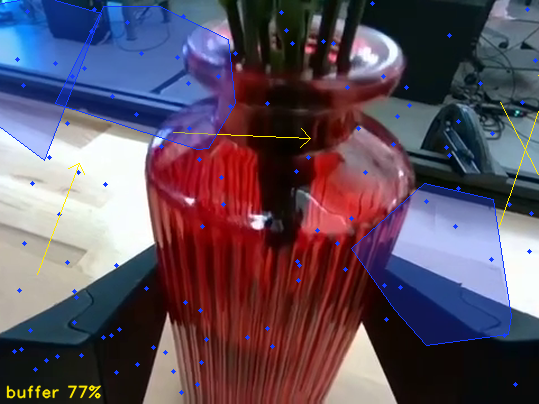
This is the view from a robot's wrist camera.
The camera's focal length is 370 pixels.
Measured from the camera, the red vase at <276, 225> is 6.1cm away.
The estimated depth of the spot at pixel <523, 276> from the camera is 20.1cm.
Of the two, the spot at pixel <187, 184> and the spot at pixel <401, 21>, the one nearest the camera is the spot at pixel <187, 184>.
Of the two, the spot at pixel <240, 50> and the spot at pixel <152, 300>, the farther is the spot at pixel <152, 300>.
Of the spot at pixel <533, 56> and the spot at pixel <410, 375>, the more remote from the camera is the spot at pixel <533, 56>.
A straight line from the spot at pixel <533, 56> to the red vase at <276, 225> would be 343.6cm long.
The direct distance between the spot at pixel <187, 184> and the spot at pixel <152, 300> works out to 3.4cm.
